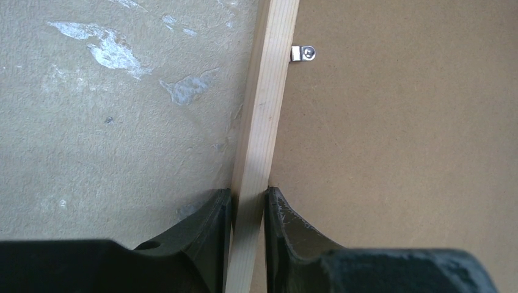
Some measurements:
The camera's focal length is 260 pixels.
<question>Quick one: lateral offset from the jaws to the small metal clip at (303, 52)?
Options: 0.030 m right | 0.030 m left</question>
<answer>0.030 m right</answer>
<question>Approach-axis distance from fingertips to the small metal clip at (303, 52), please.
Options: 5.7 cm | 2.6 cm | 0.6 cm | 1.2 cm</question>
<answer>5.7 cm</answer>
